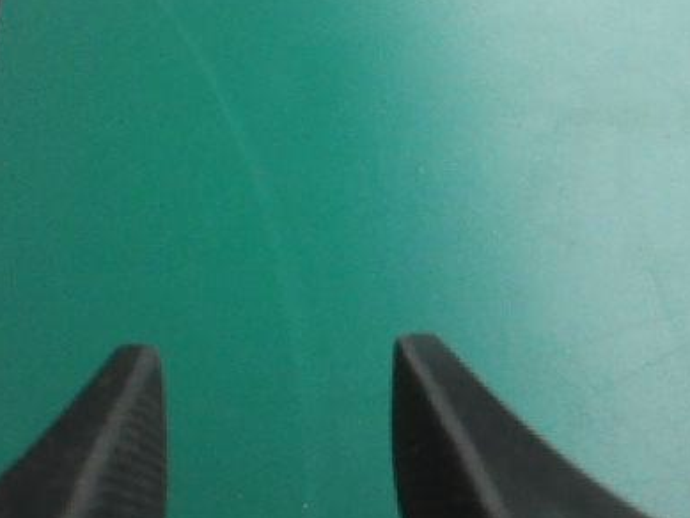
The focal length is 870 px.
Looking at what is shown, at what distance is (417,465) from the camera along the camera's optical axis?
0.348 feet

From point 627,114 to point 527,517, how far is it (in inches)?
14.20

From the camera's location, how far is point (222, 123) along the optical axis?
18.37 inches

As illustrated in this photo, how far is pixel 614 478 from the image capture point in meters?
0.34

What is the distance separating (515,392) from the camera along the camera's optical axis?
0.36 metres

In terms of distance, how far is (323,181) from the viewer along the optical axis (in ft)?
1.42

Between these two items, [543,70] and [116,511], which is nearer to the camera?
[116,511]

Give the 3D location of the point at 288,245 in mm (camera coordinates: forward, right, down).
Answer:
(421, -27, -6)

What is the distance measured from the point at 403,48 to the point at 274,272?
0.14m

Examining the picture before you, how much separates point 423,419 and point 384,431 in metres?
0.28

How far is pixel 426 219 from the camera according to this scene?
410mm

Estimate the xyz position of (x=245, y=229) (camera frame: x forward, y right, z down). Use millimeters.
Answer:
(431, -49, -14)

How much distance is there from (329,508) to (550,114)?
20.4 centimetres

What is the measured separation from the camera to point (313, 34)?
18.93 inches

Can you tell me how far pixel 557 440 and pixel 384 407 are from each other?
0.224 ft

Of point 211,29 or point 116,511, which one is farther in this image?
point 211,29

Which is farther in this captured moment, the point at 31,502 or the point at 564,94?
the point at 564,94

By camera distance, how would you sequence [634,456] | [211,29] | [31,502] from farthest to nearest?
[211,29] → [634,456] → [31,502]

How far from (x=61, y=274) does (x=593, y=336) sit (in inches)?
10.15

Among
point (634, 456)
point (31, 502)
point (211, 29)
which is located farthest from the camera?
point (211, 29)

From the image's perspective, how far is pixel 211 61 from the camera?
490mm

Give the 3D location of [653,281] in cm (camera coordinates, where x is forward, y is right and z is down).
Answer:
(37.2, 12.4, 0.8)

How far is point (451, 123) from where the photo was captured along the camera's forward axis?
43.1 centimetres
